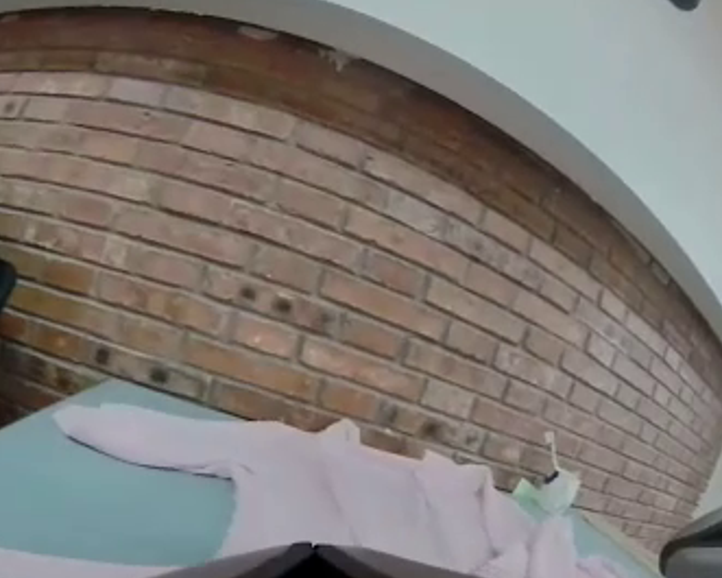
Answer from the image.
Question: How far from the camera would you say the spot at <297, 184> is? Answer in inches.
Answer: 22 inches

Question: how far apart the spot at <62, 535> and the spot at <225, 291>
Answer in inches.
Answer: 17 inches

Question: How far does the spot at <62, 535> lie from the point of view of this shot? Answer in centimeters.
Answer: 12 centimeters

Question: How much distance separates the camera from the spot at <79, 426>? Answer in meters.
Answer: 0.25 meters

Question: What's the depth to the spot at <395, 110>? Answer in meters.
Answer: 0.63 meters

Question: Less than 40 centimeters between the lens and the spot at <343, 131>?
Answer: no

